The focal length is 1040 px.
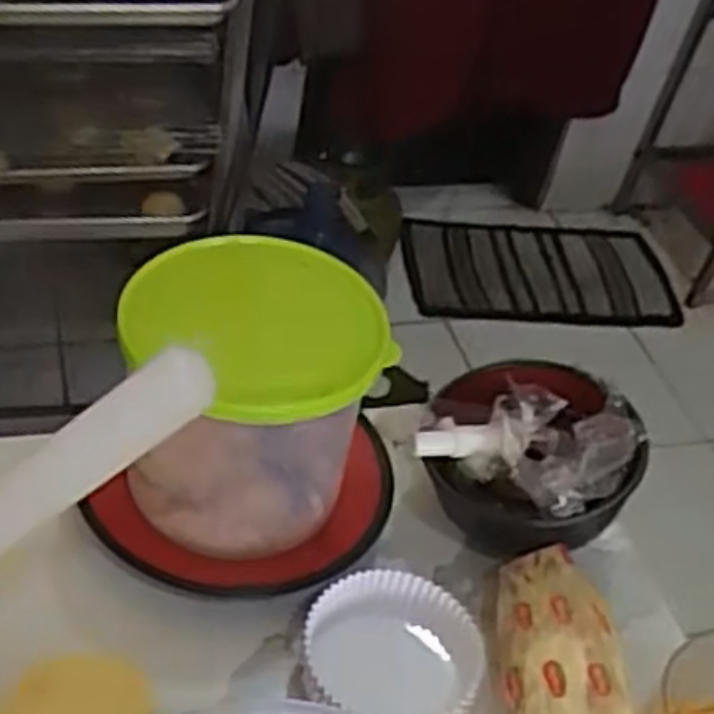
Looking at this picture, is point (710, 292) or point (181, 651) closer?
point (181, 651)

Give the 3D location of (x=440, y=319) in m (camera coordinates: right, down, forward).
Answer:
(0.178, -0.081, 2.290)

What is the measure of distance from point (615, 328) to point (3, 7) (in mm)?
1585

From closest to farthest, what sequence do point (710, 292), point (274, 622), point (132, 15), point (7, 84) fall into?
point (274, 622) < point (132, 15) < point (7, 84) < point (710, 292)

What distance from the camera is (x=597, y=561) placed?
28.39 inches

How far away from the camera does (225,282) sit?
639 mm

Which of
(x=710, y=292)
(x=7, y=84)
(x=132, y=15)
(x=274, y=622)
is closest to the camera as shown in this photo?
(x=274, y=622)

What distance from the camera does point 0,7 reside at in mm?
1093

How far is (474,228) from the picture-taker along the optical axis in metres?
2.554

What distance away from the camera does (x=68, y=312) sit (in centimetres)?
209.3

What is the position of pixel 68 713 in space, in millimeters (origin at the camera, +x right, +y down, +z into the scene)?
(-163, 202, 566)

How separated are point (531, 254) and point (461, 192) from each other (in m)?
0.241

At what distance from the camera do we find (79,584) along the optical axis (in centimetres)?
65.6

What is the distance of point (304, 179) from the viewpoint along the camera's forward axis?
193.9cm

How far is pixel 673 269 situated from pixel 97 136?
1644mm

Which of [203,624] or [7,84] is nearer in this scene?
[203,624]

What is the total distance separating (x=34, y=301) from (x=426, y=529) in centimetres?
157.1

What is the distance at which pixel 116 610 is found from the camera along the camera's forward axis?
64.7cm

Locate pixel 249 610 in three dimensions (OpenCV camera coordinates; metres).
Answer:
(-0.067, 0.158, 0.638)

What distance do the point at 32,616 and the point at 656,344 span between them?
188.6 centimetres

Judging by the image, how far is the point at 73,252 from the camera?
6.711 feet

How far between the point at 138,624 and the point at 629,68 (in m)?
2.139

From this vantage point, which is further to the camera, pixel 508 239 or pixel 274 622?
pixel 508 239
